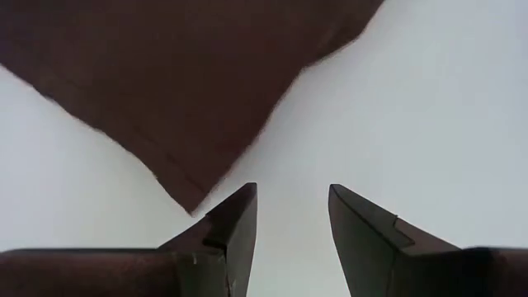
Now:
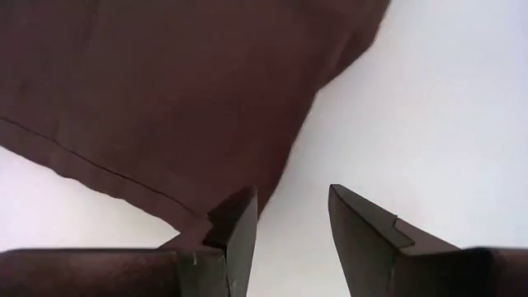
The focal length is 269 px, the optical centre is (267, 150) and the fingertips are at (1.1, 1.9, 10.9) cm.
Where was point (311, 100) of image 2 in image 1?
[296, 74]
